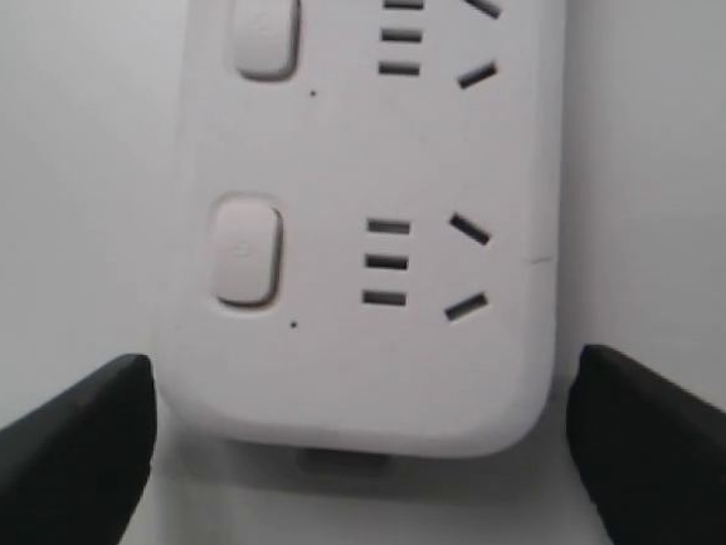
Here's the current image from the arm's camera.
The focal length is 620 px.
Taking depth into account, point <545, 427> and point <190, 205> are 8.6 cm apart.
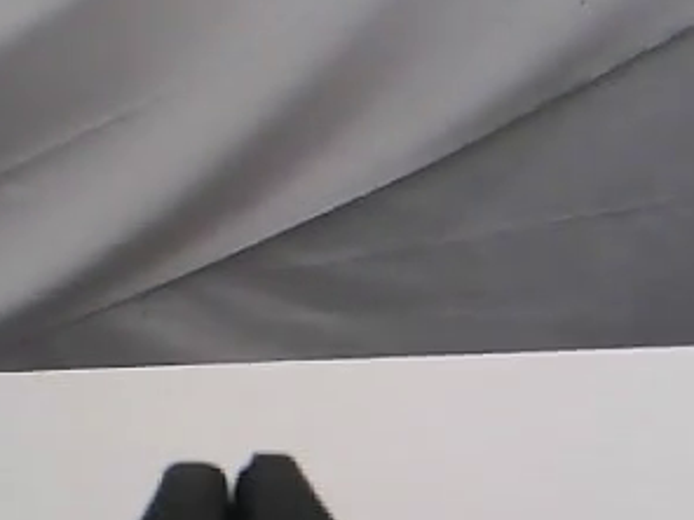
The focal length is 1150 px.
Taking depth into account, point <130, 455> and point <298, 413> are 10.0 cm apart.
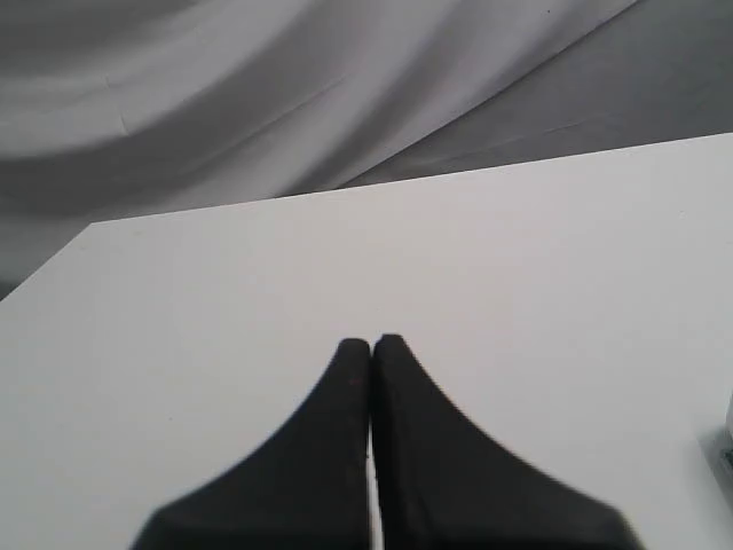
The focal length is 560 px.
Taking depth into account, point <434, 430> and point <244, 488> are 3.1 cm apart.
